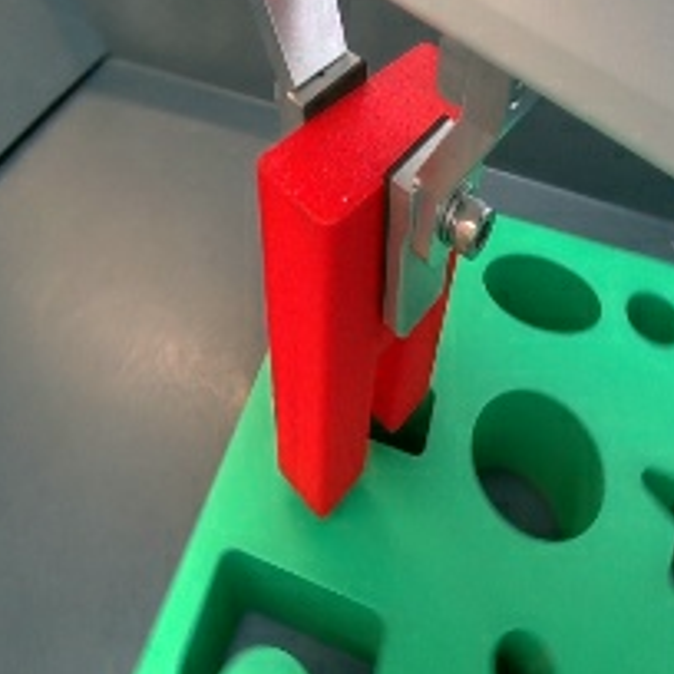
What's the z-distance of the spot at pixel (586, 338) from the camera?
About 234 millimeters.
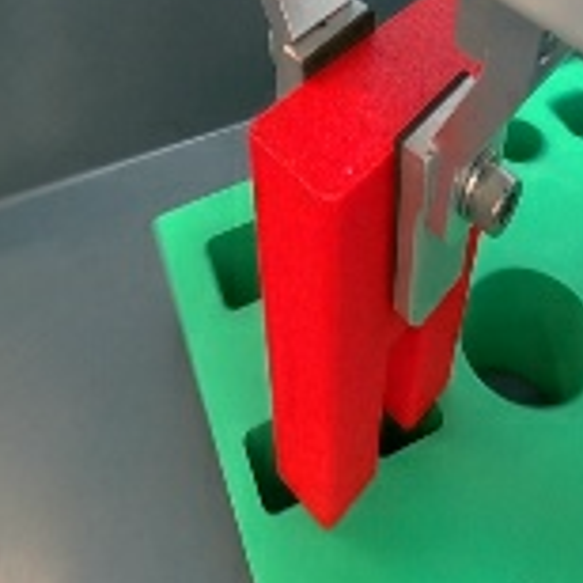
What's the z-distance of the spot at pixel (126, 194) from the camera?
About 353 millimeters.
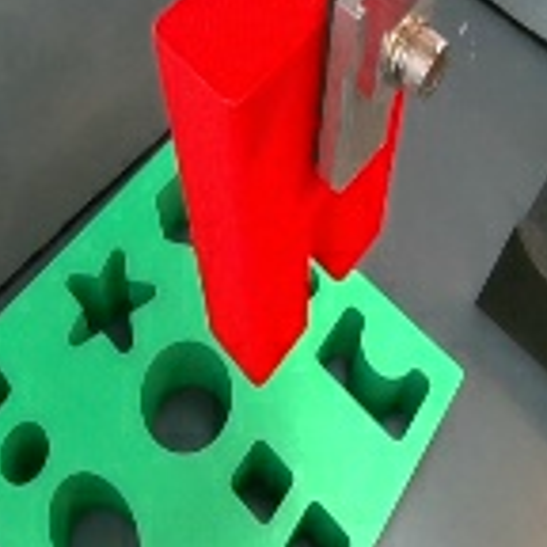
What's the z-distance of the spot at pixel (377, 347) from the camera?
About 367 millimeters.
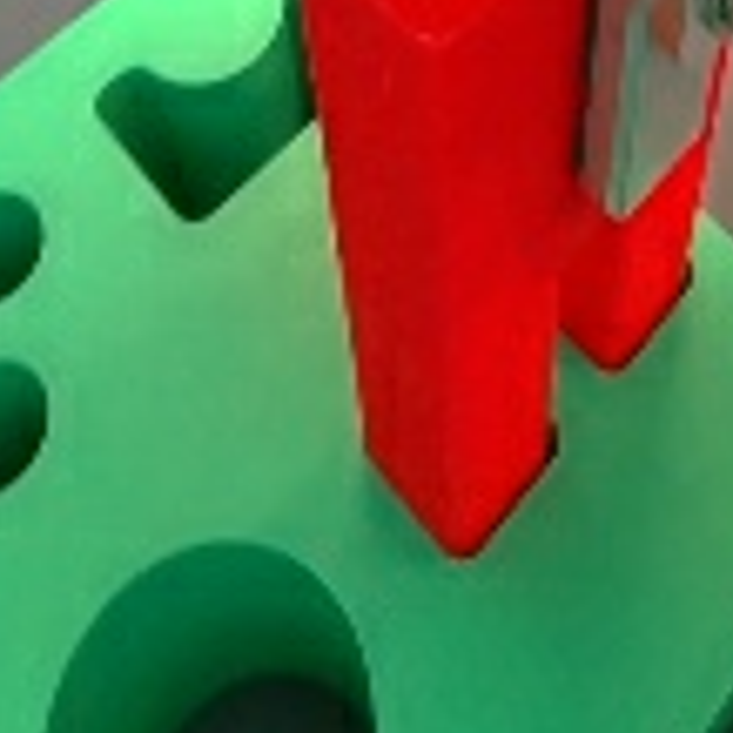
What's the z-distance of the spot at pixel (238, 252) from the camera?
About 209 millimeters.
